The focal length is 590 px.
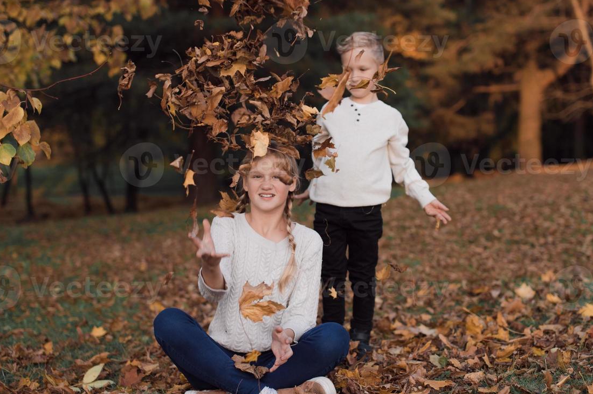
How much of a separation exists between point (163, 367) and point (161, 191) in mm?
29844

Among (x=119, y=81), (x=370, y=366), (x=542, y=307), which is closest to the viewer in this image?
(x=119, y=81)

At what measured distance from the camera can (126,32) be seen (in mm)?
10365

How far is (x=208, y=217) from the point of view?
11408 millimetres

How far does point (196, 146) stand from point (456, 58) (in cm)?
893

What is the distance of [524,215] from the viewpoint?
26.6ft

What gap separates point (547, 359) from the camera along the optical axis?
3000 millimetres

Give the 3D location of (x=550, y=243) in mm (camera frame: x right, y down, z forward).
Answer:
(2877, 528, 6543)

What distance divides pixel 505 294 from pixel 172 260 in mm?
4191

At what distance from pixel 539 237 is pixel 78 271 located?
547cm

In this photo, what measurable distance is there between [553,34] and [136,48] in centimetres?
1161

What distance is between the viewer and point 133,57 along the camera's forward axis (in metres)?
11.6

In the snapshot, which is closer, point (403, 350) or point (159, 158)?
point (403, 350)

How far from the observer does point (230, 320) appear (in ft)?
9.31

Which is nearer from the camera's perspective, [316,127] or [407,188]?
[316,127]

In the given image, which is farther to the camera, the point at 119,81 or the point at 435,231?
the point at 435,231

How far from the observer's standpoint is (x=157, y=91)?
412 inches

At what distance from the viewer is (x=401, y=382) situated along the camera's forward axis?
2.98 m

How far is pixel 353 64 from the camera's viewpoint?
313cm

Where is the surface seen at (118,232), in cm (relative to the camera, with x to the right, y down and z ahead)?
(-308, 62, 1036)

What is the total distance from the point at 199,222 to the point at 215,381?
848 cm

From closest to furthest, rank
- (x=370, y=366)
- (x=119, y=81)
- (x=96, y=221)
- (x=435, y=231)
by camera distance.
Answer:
(x=119, y=81)
(x=370, y=366)
(x=435, y=231)
(x=96, y=221)

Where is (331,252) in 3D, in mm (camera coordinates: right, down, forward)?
(204, 322, 3437)
